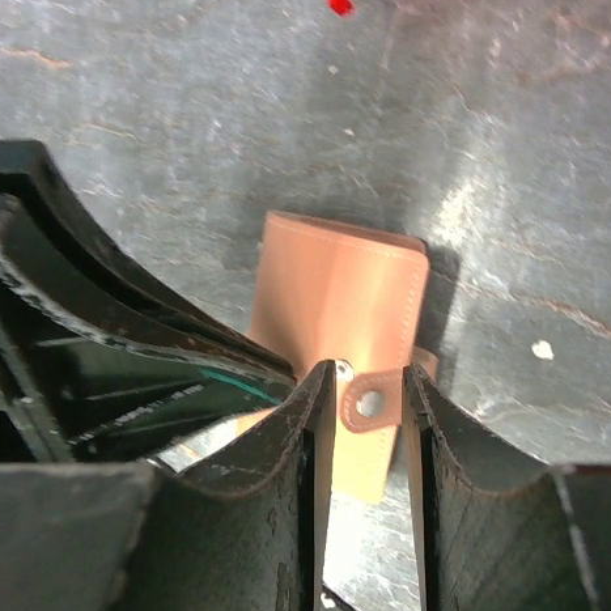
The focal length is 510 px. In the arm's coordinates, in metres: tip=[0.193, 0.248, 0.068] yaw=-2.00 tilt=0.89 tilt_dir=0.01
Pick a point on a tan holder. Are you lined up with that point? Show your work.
Tan holder: pixel (340, 285)
Going straight down, the gripper lands at: (436, 344)
Error right in the image: about -0.031 m
Error up in the image: about 0.023 m
Image right, in the arm's axes = (cos(yaw), sin(yaw)) = (cos(-2.00), sin(-2.00)) = (-0.416, -0.909)
Image up, in the arm's axes = (-sin(yaw), cos(yaw)) = (0.909, -0.416)
Move = error right * image right + error up * image up = -0.031 * (-0.416, -0.909) + 0.023 * (0.909, -0.416) = (0.034, 0.019) m
Target = tip + move = (0.193, 0.248) + (0.034, 0.019) = (0.227, 0.267) m
Length of the move = sqrt(0.034^2 + 0.019^2) = 0.039 m
Lined up (within 0.02 m)? 0.039 >= 0.02, so no
